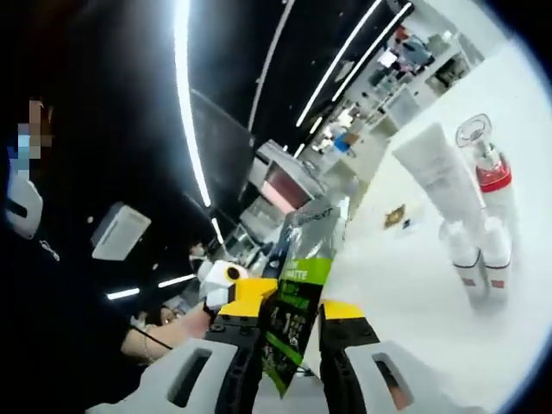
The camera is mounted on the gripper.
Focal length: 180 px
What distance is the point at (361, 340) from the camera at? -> Its depth is about 5.8 cm.
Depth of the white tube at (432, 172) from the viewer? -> The depth is 11.6 cm.
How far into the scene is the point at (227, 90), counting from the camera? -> Roughly 233.6 cm from the viewpoint.
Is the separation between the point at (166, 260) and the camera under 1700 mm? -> no
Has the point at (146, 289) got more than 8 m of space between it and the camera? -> no
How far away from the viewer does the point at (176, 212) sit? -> Depth: 342.5 cm.
